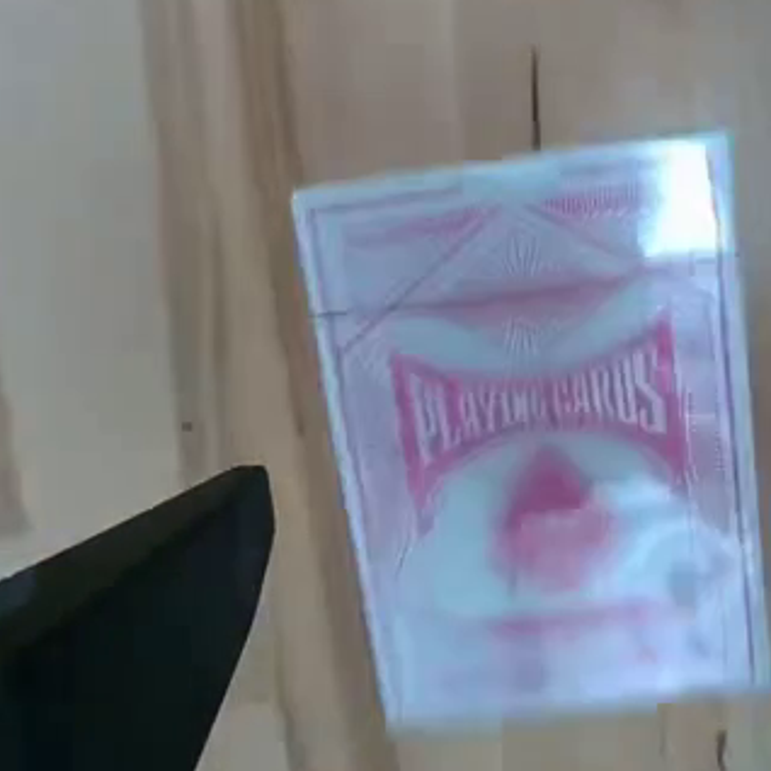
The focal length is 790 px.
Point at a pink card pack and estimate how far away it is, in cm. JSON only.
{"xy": [527, 299], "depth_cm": 12.2}
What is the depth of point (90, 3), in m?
0.13
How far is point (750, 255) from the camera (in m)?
0.14
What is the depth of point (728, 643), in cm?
13.3
